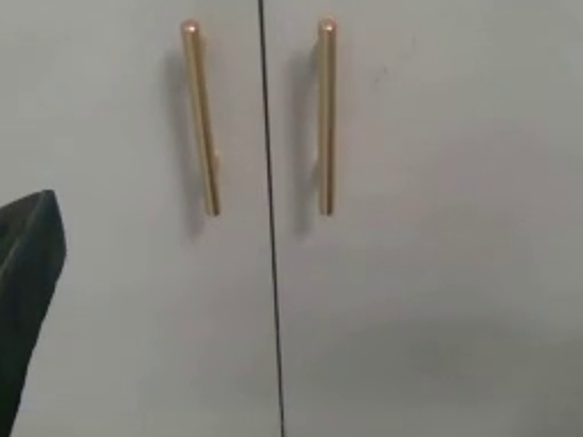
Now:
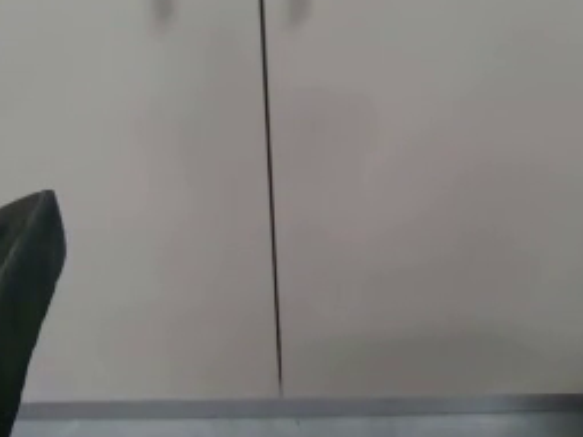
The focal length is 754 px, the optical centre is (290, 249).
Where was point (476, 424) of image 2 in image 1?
out of view
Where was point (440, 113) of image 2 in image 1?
[414, 291]
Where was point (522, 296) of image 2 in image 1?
[487, 412]
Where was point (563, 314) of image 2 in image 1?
[522, 425]
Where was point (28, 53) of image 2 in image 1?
[86, 256]
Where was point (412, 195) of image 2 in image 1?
[394, 345]
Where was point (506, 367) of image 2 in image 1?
out of view
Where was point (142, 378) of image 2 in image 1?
out of view
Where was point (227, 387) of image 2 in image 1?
out of view
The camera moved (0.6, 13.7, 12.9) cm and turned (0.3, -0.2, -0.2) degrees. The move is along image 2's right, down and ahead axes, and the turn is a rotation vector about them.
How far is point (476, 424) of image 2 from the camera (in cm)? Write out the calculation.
Match in image 1: out of view, so can't triangulate
Depth by eye ≈ 89.6 cm
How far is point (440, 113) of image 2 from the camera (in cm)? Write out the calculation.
Match in image 1: (414, 291)
Lens distortion: small
Without the rotation = (414, 291) rotated by (-0.3, 0.2, 0.2) degrees = (417, 295)
Parallax in y = 295 - 113 = 182 px
Pixels from centre = 295 - 249 = 46 px
Depth = (focal length · move down - pixels from centre · move ahead) / parallax = (754 · 13.7 - 46 · 12.9) / 182 = (10329.8 - 593.4) / 182 = 9736.4 / 182 = 53.5 cm
